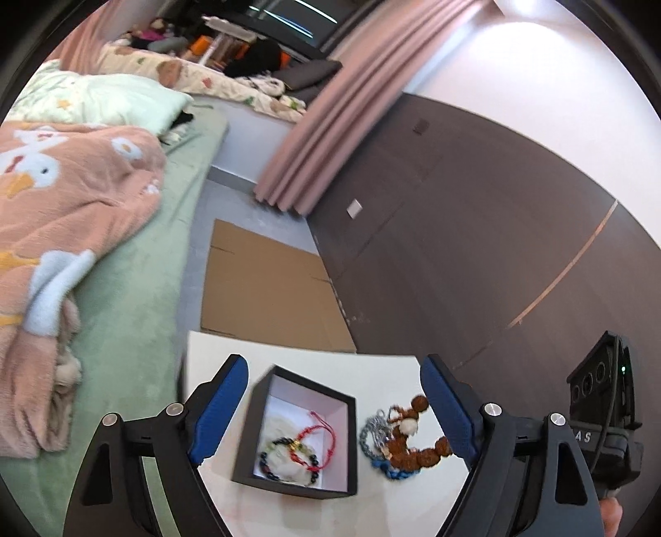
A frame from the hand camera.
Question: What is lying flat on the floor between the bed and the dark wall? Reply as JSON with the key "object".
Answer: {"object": "a piece of brown cardboard"}

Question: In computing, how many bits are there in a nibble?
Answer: Four bits

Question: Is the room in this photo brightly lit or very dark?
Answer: Brightly lit

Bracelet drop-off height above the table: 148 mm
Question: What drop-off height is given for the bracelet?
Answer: 148 mm

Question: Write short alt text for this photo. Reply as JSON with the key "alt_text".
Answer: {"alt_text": "Wide-angle view of a bedroom, with gripper jaws reaching over a white table that holds beaded bracelets, some of them in an open box"}

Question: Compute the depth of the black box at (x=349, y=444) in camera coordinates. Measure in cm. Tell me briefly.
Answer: About 22.5 cm.

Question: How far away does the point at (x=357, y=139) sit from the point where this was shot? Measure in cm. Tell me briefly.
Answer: Depth: 136.7 cm.

